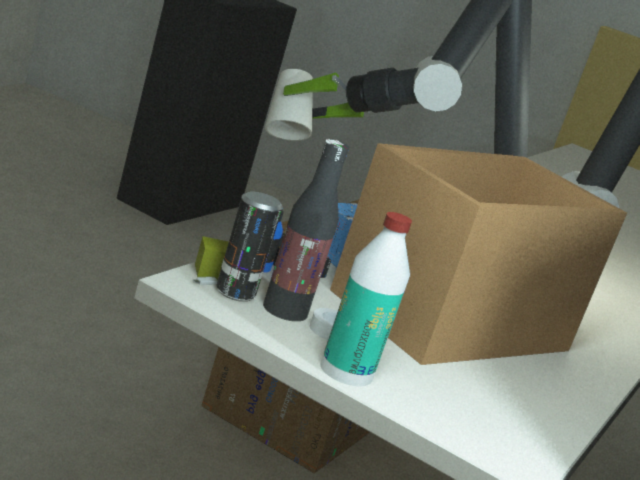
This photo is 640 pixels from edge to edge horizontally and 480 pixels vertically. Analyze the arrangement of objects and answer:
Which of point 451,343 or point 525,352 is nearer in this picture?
point 451,343

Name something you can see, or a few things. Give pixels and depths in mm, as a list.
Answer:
- bottle (369, 305): 1176 mm

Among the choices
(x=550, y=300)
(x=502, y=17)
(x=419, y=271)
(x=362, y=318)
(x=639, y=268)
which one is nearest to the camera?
(x=362, y=318)

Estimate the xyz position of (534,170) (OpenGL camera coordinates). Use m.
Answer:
(0.316, 0.103, -1.545)

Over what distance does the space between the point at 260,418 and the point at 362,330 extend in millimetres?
1475

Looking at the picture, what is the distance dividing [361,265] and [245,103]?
9.138 ft

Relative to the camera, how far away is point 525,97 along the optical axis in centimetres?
172.0

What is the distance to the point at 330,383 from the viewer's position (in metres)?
1.201

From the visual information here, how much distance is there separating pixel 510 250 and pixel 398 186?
16.5 cm

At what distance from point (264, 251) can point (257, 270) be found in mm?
27

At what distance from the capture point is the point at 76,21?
474.3 centimetres

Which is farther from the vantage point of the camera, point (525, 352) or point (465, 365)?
point (525, 352)

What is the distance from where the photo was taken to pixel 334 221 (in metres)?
1.291

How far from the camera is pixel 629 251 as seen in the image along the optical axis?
2103 mm

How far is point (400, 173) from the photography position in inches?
53.14

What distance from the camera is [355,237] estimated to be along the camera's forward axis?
1416 millimetres

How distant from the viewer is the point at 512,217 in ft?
4.235

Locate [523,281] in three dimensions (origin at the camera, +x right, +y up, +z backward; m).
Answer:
(0.265, -0.054, -1.365)
